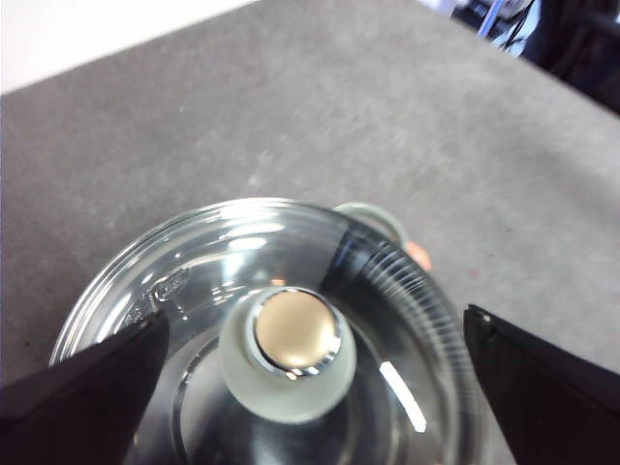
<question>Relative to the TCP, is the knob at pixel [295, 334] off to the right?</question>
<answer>no</answer>
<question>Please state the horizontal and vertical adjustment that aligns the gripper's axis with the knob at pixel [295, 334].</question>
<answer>1.0 cm to the left, 4.7 cm down</answer>
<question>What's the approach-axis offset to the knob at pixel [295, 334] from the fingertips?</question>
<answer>6.4 cm</answer>
